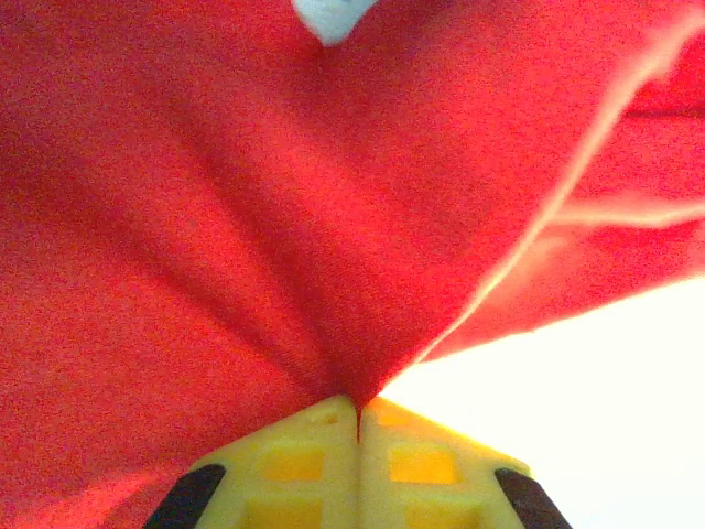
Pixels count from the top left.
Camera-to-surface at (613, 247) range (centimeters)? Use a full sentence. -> In camera coordinates, the surface at (613, 247) has a depth of 20.7 centimeters.
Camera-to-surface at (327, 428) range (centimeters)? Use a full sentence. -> Along the camera's viewing axis, the surface at (327, 428) is 7.5 centimeters out.
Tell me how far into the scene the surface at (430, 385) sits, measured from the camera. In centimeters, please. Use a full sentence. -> The camera is separated from the surface at (430, 385) by 19.4 centimeters.
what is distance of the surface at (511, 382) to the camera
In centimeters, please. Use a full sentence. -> The distance from the camera to the surface at (511, 382) comes out to 20.3 centimeters.
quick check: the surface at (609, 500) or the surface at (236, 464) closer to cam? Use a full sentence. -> In the comparison between the surface at (609, 500) and the surface at (236, 464), the closer to the camera is the surface at (236, 464).
